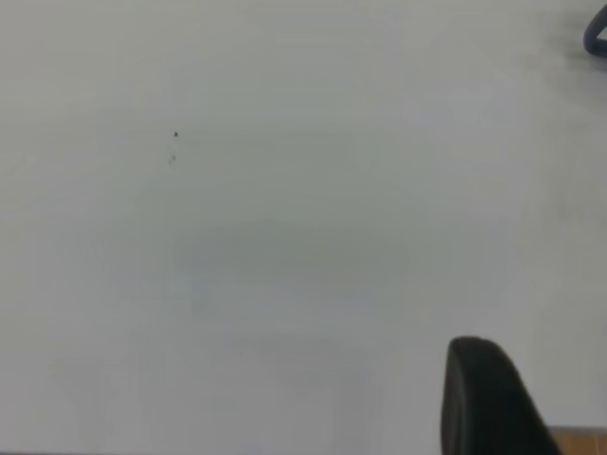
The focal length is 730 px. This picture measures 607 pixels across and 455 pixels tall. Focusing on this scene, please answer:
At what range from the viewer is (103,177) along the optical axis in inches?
21.33

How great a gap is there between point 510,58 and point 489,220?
0.149 meters

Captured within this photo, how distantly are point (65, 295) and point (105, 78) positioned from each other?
0.184m

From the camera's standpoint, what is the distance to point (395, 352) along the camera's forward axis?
485 millimetres

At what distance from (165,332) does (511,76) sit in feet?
1.090

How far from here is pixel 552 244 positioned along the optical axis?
0.520m

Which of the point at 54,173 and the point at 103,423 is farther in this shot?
the point at 54,173

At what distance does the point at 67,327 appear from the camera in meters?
0.491

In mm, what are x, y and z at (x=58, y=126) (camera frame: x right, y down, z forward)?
(-189, -78, 562)

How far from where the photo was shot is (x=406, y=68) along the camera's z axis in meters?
0.587

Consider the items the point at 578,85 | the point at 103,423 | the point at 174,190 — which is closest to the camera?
the point at 103,423

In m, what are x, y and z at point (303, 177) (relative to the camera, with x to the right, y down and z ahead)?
(0.000, -0.037, 0.543)

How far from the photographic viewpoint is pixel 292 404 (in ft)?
1.541

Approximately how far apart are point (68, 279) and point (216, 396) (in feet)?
0.438

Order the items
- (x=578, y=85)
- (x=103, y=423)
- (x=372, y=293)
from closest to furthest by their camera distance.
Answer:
(x=103, y=423), (x=372, y=293), (x=578, y=85)

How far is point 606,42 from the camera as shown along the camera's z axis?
22.64 inches

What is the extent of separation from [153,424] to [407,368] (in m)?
0.166

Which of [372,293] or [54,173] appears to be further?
[54,173]

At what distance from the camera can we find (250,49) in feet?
1.952

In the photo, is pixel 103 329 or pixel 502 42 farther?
pixel 502 42

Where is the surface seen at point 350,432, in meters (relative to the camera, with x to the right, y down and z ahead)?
(0.029, 0.129, 0.462)

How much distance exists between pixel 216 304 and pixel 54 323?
10.9 cm

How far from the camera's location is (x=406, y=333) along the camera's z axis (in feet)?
1.611
